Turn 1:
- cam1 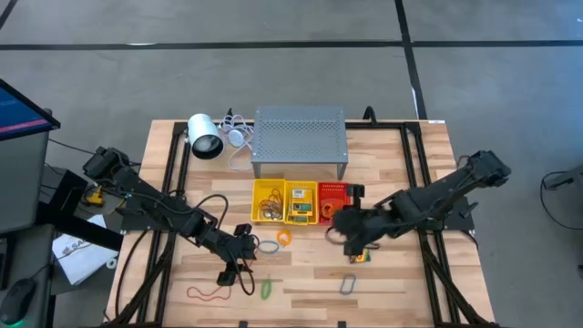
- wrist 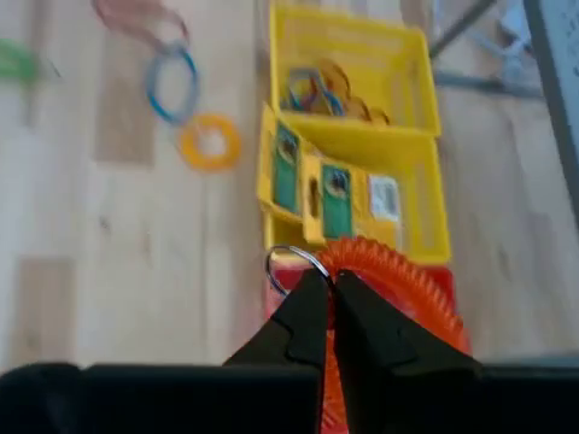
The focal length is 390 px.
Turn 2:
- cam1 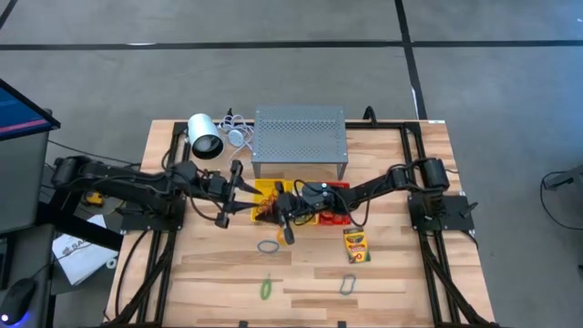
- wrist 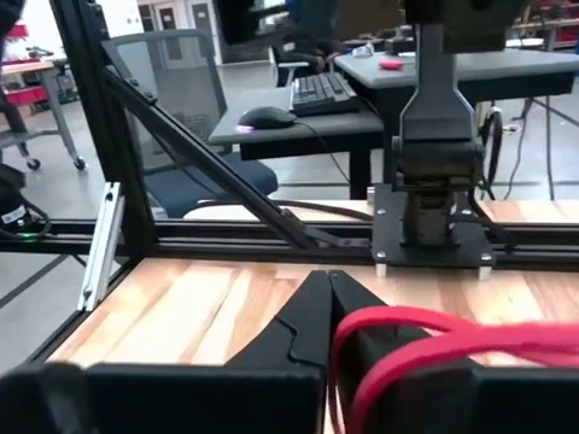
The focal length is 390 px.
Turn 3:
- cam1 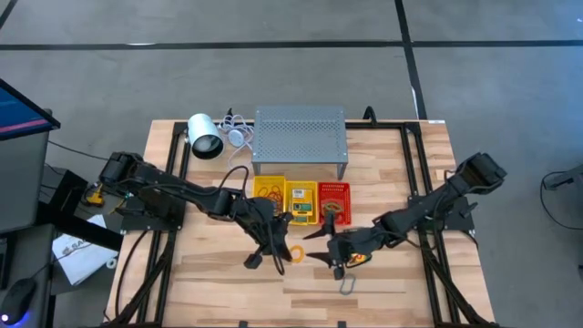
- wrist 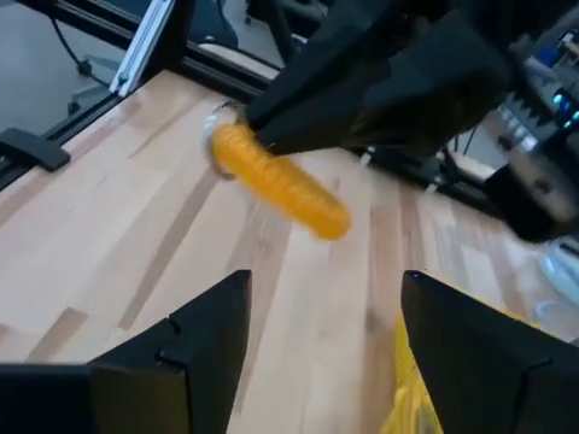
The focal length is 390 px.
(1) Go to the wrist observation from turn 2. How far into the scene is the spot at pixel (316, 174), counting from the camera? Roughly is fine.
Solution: Somewhere near 299 centimeters.
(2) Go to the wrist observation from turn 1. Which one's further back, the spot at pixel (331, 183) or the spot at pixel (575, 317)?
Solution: My answer is the spot at pixel (575, 317).
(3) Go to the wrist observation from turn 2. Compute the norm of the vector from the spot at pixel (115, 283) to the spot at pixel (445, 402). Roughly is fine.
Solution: Roughly 49 centimeters in a straight line.
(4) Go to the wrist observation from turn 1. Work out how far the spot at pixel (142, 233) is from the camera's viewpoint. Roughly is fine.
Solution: Approximately 31 centimeters.
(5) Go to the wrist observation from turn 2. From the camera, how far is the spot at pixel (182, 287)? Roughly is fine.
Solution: Close to 45 centimeters.
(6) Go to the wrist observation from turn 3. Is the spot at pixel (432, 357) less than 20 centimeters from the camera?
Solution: Yes.
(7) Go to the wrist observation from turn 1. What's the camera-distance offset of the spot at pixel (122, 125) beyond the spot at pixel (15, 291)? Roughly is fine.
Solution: It's 5 centimeters farther away.
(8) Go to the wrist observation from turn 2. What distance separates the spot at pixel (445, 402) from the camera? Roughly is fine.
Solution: The depth is 4 centimeters.
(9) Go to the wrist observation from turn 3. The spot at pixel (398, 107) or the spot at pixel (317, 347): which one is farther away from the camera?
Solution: The spot at pixel (317, 347) is farther.
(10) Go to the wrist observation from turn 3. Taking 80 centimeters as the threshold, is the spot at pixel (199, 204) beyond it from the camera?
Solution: No.
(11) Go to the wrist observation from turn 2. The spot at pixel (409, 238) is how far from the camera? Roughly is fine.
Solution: 44 centimeters or so.
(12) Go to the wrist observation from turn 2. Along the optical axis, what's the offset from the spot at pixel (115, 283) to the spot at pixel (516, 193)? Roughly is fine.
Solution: The gap is 210 centimeters.
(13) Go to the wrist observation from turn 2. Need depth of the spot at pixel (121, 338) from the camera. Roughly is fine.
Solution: Its depth is about 38 centimeters.
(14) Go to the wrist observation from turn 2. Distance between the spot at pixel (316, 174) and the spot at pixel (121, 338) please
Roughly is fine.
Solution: Estimated: 267 centimeters.
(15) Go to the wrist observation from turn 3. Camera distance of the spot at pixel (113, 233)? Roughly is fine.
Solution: Around 32 centimeters.
